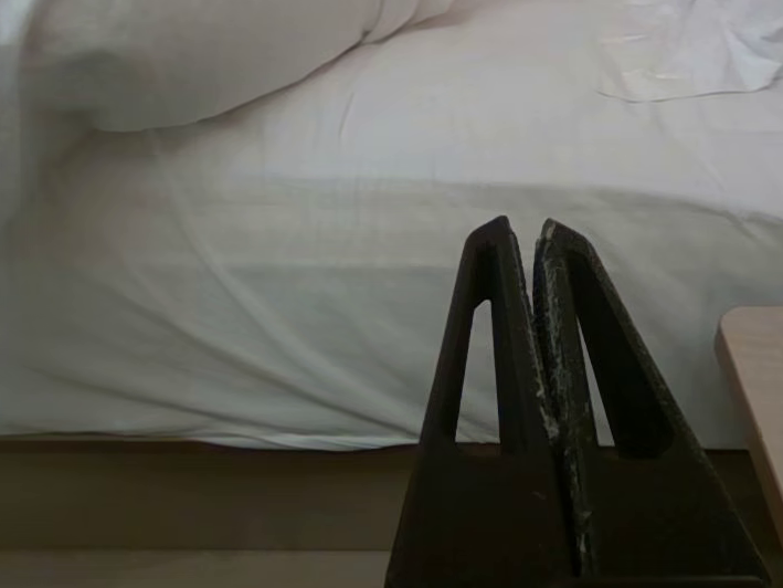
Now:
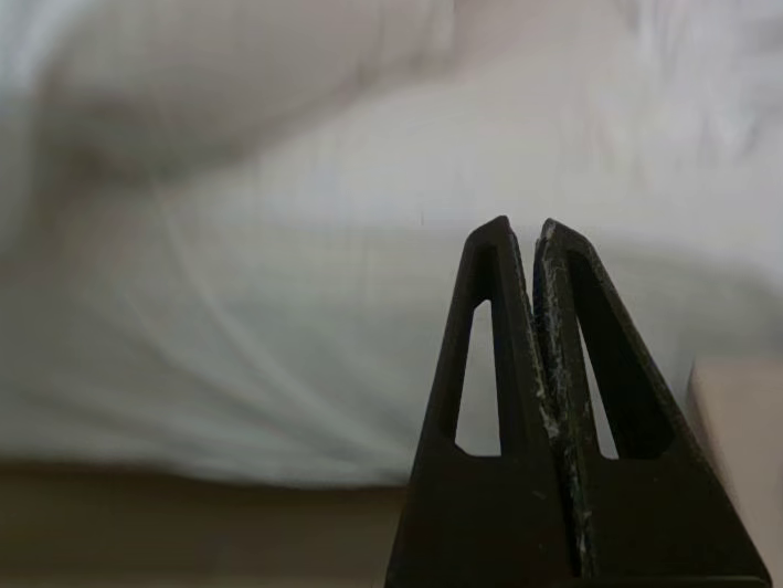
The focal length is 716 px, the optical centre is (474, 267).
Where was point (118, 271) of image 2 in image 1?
[125, 242]
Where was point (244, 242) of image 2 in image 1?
[251, 207]
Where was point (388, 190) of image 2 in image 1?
[397, 147]
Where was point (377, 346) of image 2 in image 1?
[392, 310]
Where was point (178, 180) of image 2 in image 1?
[180, 146]
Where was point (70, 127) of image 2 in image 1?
[63, 91]
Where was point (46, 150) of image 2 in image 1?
[42, 118]
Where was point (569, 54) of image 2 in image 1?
[580, 1]
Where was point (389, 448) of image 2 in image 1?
[410, 413]
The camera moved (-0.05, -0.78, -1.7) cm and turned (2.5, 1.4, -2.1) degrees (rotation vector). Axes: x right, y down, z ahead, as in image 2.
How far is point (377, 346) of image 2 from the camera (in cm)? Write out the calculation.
In image 1: (392, 310)
Lens distortion: small
Corrected for the turn = (392, 310) rotated by (-2.5, -1.4, 2.1) degrees = (372, 338)
Parallax in y = 338 - 346 = -8 px, too small to triangulate
Estimated depth ≈ 50.2 cm
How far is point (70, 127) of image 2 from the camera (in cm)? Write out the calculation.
In image 1: (63, 91)
Lens distortion: small
Corrected for the turn = (63, 91) rotated by (-2.5, -1.4, 2.1) degrees = (50, 106)
Parallax in y = 106 - 127 = -21 px
Pixels from centre = 106 - 267 = -161 px
Depth = (focal length × move down - pixels from centre × move ahead) / parallax = (716 × (-0.78) - (-161) × (-1.7)) / (-21) = (-558.48 - 273.7) / (-21) = -832.18 / (-21) = 39.6 cm
